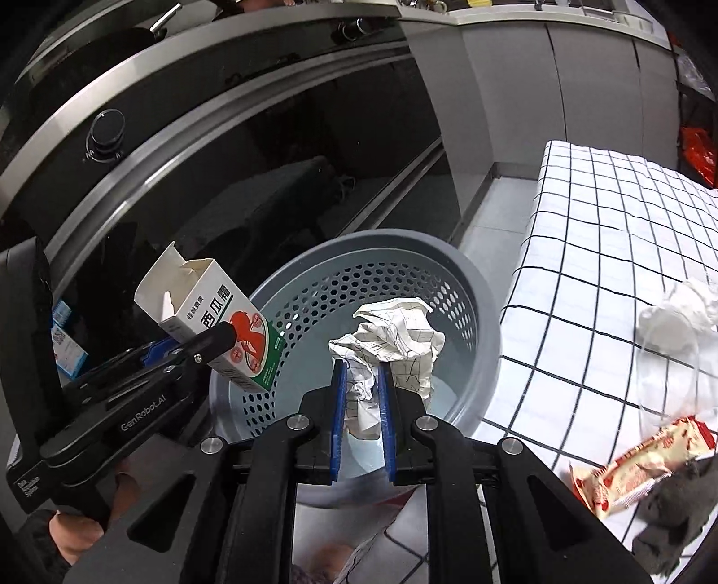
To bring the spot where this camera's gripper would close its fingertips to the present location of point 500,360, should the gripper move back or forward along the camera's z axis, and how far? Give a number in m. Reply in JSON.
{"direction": "forward", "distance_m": 0.040}

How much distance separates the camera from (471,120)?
77.7cm

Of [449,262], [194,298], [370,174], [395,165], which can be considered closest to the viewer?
[194,298]

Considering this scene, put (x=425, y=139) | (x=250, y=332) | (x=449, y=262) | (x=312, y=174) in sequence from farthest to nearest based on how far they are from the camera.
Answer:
(x=425, y=139)
(x=312, y=174)
(x=449, y=262)
(x=250, y=332)

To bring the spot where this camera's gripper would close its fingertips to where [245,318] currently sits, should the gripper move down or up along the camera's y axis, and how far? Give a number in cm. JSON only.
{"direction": "up", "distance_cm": 2.8}

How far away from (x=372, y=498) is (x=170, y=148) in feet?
1.257

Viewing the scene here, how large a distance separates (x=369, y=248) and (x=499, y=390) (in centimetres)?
20.4

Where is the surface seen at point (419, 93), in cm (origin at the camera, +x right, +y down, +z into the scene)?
(14.6, -52.7, 52.2)

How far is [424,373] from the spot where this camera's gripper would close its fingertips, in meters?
0.030

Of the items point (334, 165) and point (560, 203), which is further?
point (334, 165)

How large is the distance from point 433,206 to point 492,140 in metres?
0.660

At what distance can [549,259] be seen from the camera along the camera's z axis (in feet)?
0.677

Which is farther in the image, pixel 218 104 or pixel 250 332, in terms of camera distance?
pixel 218 104

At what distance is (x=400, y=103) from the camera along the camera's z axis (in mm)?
483

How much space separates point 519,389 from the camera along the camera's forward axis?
6.09 inches

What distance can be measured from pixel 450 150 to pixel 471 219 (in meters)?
0.323

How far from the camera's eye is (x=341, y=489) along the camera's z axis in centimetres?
13.6

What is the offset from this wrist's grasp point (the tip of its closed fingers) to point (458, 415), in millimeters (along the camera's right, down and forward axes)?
(54, 25, 12)

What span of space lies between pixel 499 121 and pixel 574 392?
1190 mm

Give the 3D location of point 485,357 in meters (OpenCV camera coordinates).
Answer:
(0.077, 0.032, 0.157)

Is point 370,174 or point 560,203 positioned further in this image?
point 370,174

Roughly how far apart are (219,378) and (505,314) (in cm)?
26.4

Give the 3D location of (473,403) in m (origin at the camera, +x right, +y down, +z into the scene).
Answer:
(0.065, 0.056, 0.144)

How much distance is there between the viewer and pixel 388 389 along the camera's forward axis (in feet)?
0.324

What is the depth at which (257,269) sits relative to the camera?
36.9cm

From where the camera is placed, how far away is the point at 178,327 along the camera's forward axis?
0.456 ft

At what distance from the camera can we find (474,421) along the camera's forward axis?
0.146 meters
